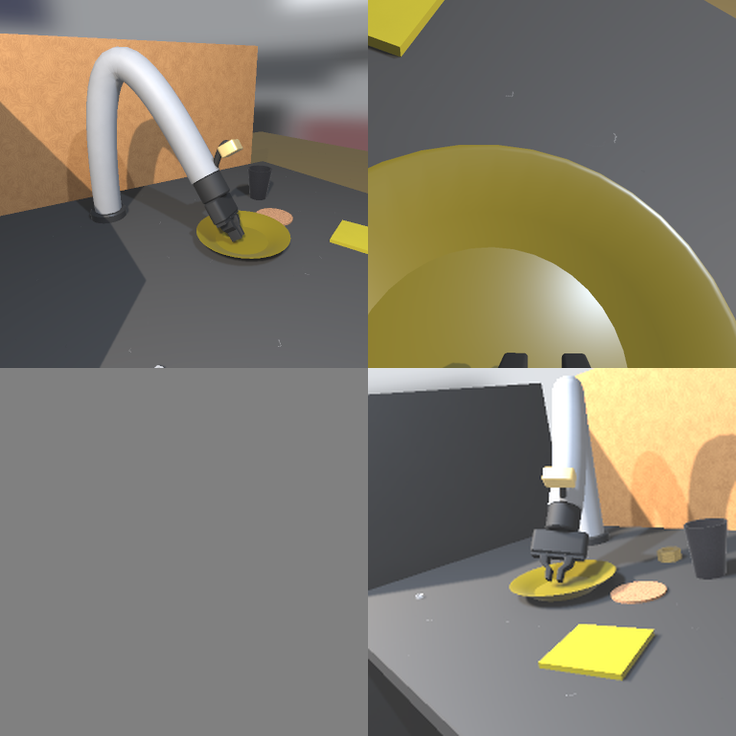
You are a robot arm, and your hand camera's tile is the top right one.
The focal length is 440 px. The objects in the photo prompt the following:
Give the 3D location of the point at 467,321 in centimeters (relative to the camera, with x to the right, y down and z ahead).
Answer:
(-3.4, 5.5, 17.2)

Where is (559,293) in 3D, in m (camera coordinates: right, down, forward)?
(0.003, 0.047, 0.187)

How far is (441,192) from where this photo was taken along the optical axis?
18.8cm

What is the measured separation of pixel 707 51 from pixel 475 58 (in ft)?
0.54

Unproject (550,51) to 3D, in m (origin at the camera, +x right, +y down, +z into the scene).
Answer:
(-0.001, -0.084, 0.277)

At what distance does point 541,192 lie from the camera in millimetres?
198

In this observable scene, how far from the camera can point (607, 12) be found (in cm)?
31.2

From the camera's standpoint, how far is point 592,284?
191 millimetres

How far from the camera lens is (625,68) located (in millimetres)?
282

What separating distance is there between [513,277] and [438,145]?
8.0cm

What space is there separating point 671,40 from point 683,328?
0.682 ft

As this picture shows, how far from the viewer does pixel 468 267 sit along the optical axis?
7.26 inches

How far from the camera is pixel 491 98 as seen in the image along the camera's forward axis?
0.802 feet

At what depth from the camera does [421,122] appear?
0.23 metres

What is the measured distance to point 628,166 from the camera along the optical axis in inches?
9.39
